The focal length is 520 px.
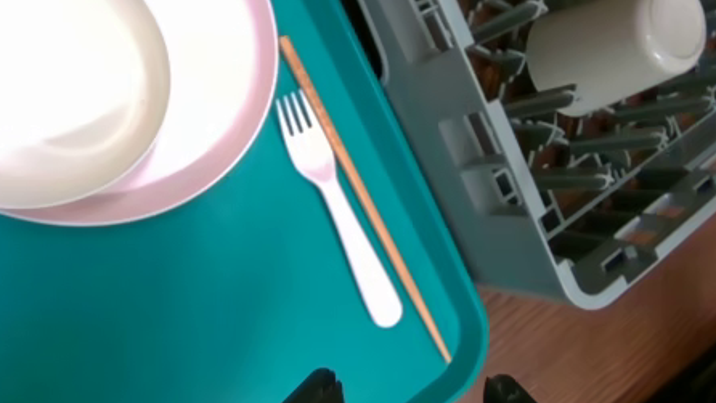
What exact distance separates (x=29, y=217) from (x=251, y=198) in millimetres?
107

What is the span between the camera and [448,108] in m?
0.28

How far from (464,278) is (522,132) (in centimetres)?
11.3

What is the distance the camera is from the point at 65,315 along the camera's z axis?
0.29m

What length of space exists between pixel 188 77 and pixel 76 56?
2.11 inches

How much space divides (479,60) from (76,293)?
0.28 meters

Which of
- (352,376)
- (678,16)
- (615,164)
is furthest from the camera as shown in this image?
(615,164)

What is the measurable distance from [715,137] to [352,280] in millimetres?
307

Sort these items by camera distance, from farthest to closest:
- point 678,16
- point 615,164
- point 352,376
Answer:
1. point 615,164
2. point 352,376
3. point 678,16

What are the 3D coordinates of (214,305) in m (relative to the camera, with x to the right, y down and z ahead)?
(-0.082, 0.061, 0.311)

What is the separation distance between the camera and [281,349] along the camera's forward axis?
32.5cm

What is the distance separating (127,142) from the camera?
0.29 meters

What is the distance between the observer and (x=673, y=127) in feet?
1.33

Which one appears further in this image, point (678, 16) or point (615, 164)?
point (615, 164)

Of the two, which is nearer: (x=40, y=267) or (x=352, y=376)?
(x=40, y=267)

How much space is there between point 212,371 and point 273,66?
0.587 feet

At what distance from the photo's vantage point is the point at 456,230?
1.131 ft

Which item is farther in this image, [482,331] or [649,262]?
[482,331]

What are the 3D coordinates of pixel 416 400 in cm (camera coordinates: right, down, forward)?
(4.0, 13.6, 35.3)

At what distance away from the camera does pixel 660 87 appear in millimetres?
401

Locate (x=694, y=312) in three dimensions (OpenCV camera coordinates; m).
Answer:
(0.310, 0.103, 0.448)

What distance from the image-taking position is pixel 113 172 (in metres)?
0.28

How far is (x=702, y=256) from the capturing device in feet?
1.47
